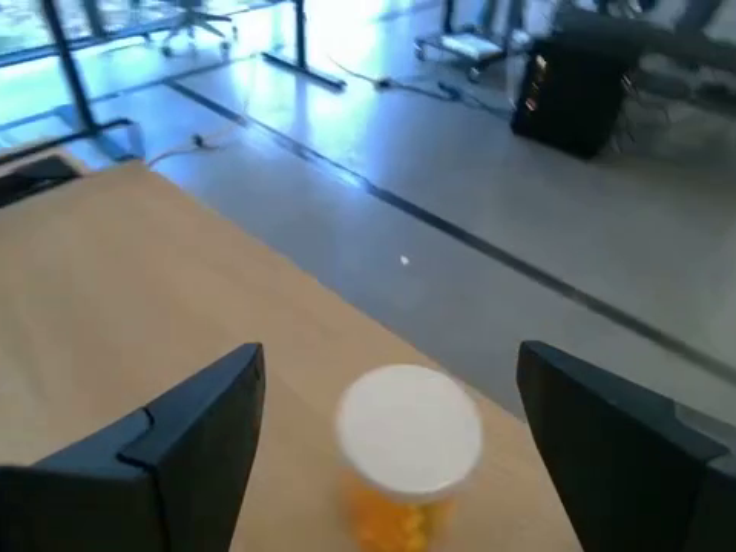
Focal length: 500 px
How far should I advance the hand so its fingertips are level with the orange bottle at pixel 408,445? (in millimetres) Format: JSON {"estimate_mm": 24}
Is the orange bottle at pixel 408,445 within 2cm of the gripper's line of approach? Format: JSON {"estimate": false}
